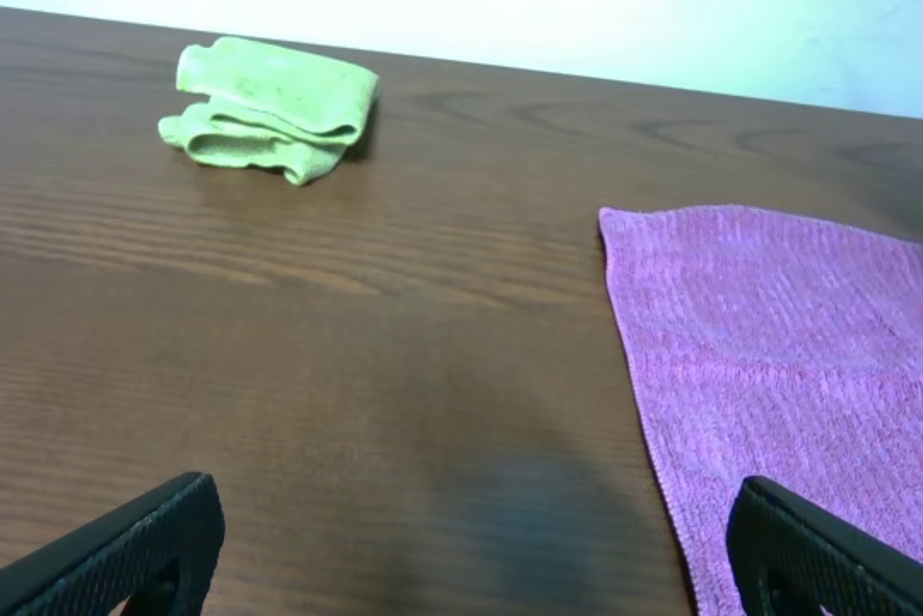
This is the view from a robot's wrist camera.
The Euclidean distance from the gripper fingertips to the cloth near (282, 117) is 0.345 meters.
